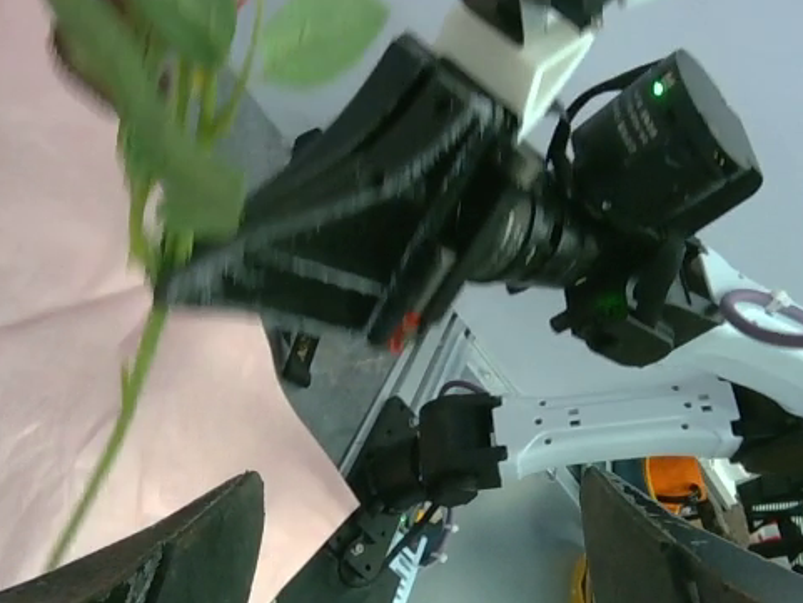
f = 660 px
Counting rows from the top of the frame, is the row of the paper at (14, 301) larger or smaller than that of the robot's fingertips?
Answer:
Smaller.
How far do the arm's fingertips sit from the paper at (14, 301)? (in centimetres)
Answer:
39.7 cm.
